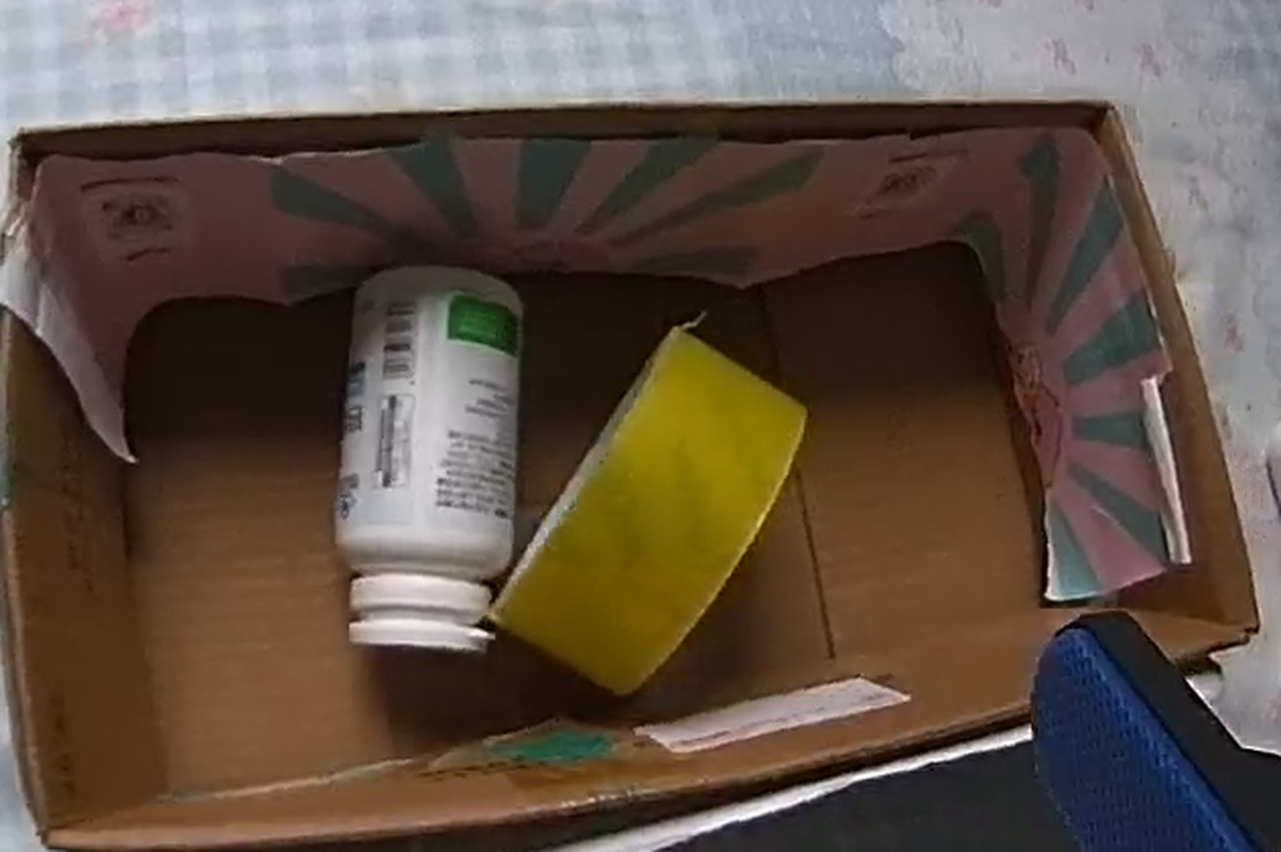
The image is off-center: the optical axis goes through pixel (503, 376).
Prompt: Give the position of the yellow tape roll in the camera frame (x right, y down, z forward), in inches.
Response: (1.6, 2.0, 11.7)

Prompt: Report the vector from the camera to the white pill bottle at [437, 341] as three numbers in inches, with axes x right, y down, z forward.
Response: (-0.8, 0.9, 13.6)

